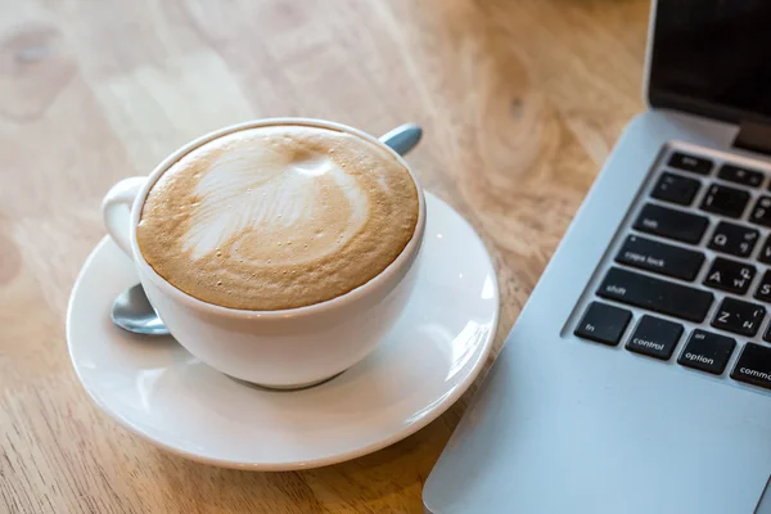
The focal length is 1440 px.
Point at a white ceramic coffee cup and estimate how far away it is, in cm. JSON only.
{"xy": [269, 332], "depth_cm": 45.5}
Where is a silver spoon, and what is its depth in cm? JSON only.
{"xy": [138, 301], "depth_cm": 52.4}
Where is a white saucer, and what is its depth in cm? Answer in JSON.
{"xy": [306, 414], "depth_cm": 48.8}
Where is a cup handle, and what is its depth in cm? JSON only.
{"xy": [121, 211], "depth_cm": 51.3}
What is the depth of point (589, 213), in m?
0.563
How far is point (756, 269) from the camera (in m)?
0.532
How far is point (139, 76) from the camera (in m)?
0.680
